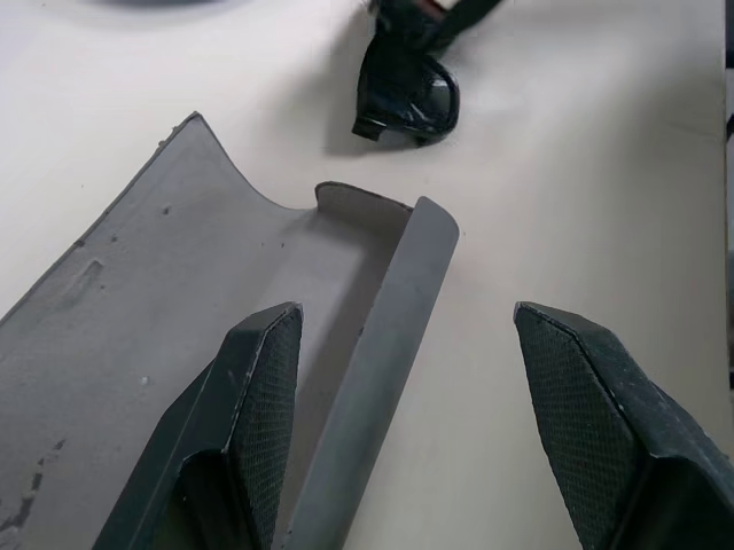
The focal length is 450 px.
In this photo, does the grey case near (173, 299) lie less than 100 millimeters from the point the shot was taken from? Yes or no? no
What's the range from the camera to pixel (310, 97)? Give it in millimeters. 235 millimeters
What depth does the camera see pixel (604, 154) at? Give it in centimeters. 21.0 centimeters
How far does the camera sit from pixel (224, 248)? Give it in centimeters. 18.3 centimeters
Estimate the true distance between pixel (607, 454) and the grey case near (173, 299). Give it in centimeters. 15.0 centimeters
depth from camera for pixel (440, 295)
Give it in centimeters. 17.0 centimeters
